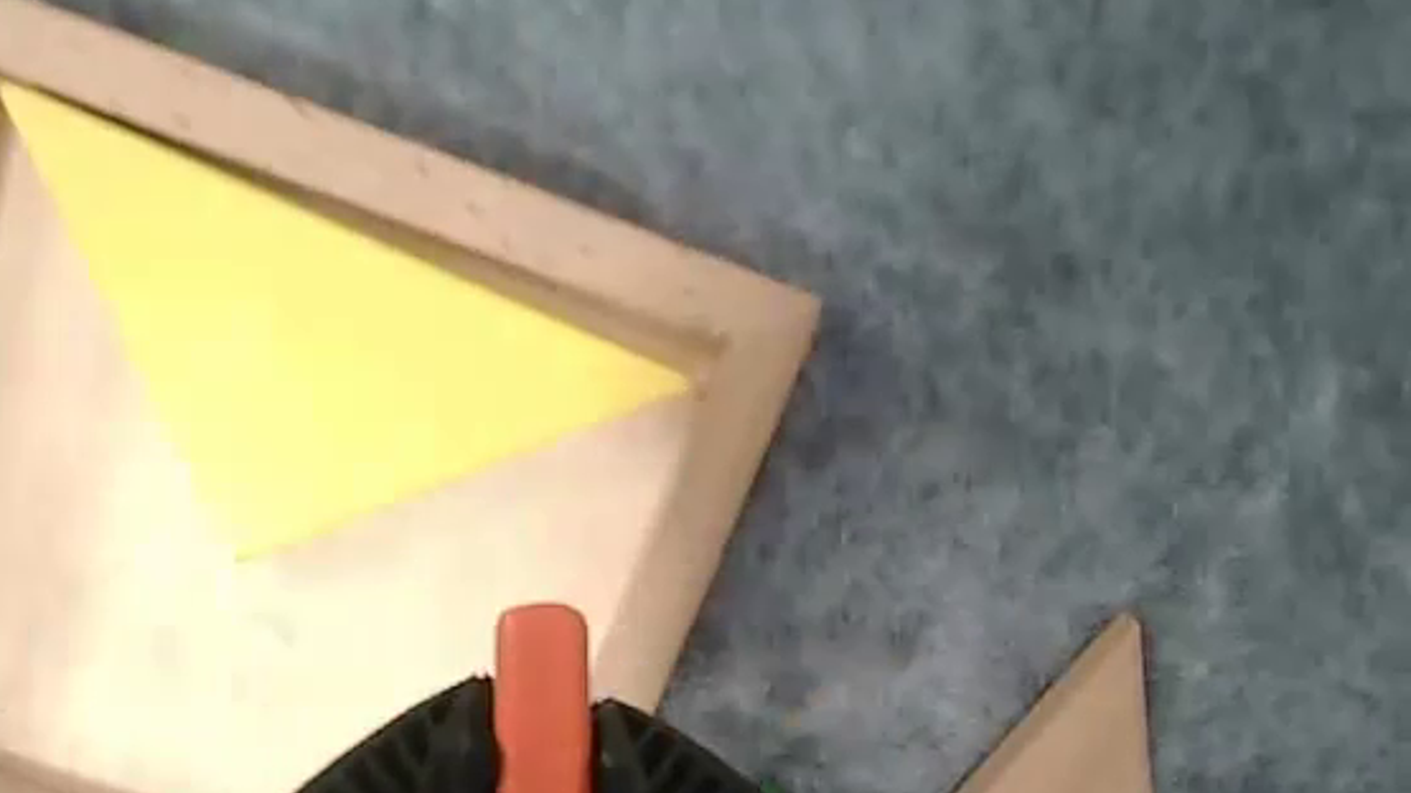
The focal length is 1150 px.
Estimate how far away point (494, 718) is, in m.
0.116
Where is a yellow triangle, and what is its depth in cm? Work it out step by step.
Position in the image: (331, 367)
Edges: (217, 515), (348, 225)
Size in the image = sqrt((348 - 217)^2 + (515 - 225)^2) = 318 px
True size ≈ 4.5 cm
Depth = focal length * true size / size in the image = 1150 * 4.5 / 318 = 16.3 cm
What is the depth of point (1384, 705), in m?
0.172
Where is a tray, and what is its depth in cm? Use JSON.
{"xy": [738, 341], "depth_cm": 15.3}
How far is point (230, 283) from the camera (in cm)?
15.6
